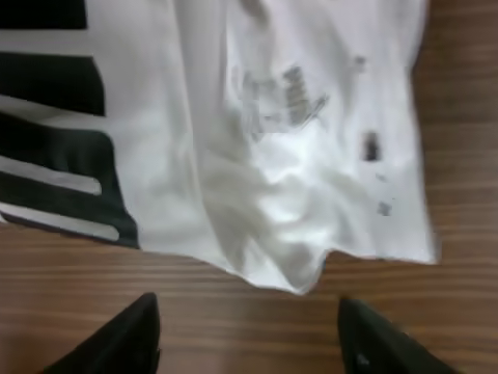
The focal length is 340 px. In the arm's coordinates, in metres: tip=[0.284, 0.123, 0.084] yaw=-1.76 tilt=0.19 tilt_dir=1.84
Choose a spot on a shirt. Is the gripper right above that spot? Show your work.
Shirt: pixel (240, 156)
Spot straight below the gripper: (285, 178)
Offset right in the image: about -0.022 m
Offset up in the image: about 0.011 m
Image right, in the arm's axes = (cos(yaw), sin(yaw)) = (cos(-1.76), sin(-1.76)) = (-0.188, -0.982)
Image up, in the arm's axes = (-sin(yaw), cos(yaw)) = (0.982, -0.188)
Move = offset right * image right + offset up * image up = -0.022 * (-0.188, -0.982) + 0.011 * (0.982, -0.188) = (0.015, 0.020) m
New position = tip + move = (0.284, 0.123) + (0.015, 0.020) = (0.299, 0.143) m
Distance to move = sqrt(0.015^2 + 0.020^2) = 0.025 m
Lined up (within 0.02 m)? 0.025 >= 0.02, so no
